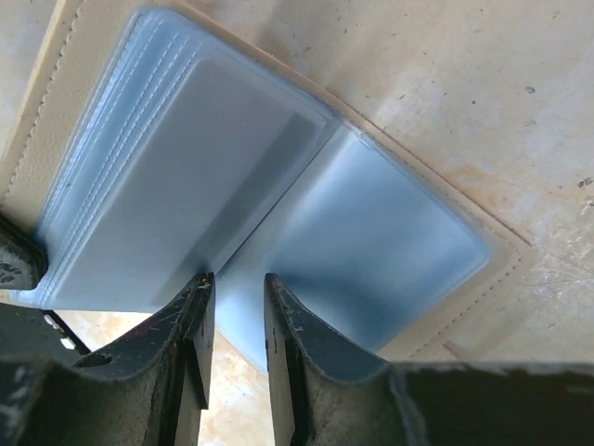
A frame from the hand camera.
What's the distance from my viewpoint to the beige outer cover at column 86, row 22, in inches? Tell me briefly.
That's 3.5 in.
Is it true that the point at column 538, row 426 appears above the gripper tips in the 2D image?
No.
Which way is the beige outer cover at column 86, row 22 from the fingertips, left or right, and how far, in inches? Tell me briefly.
Best guess: 1.2 in left.
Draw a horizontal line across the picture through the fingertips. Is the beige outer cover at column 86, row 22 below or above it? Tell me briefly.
In the picture, the beige outer cover at column 86, row 22 is above the fingertips.
